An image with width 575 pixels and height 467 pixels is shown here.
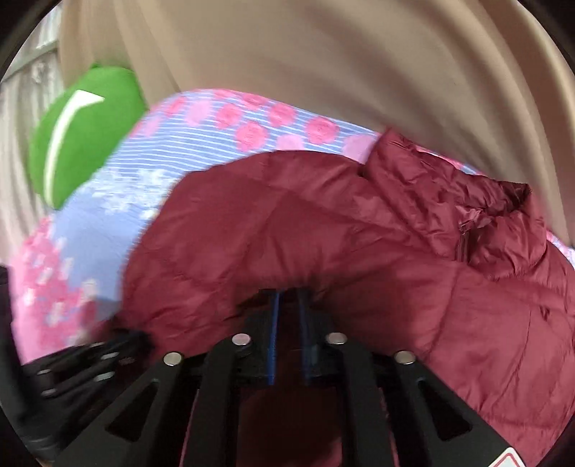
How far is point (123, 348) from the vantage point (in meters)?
0.11

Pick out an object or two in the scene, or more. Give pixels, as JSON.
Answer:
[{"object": "jacket", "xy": [359, 252]}]

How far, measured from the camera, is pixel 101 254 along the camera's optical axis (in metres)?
0.18

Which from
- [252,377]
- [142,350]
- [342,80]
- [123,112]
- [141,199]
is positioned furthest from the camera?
[123,112]

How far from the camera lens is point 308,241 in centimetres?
12.5

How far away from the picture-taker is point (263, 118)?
8.51 inches

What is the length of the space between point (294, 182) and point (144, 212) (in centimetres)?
17.2

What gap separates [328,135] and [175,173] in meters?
0.17

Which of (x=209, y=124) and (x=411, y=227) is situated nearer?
(x=411, y=227)

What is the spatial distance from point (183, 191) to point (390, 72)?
0.671 ft

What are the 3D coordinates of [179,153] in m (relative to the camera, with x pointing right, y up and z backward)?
(-0.122, 0.098, -0.212)

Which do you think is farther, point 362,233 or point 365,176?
point 365,176

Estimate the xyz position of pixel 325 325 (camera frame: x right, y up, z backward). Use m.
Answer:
(0.015, -0.035, -0.085)

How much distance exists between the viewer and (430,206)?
0.12 metres

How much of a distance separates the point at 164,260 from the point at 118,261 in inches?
3.86

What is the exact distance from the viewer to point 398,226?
12.8 centimetres

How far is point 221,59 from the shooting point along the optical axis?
19.1cm

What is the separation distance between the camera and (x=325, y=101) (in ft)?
0.64
